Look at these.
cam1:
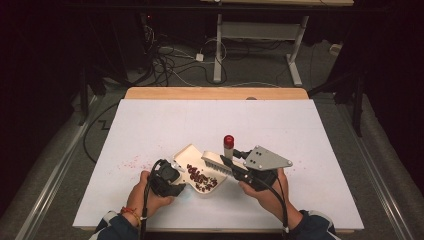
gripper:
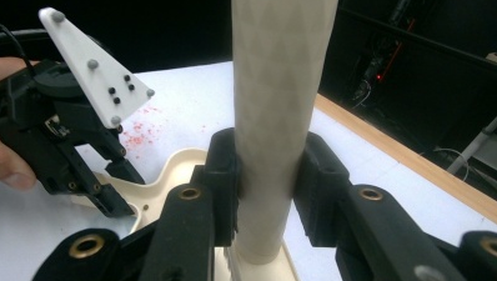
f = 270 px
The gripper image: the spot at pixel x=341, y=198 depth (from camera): 7.7 centimeters
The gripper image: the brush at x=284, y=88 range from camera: 6.8 centimeters
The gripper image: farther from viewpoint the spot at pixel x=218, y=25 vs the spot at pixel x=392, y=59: the spot at pixel x=392, y=59
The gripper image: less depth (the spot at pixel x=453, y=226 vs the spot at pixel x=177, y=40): the spot at pixel x=453, y=226
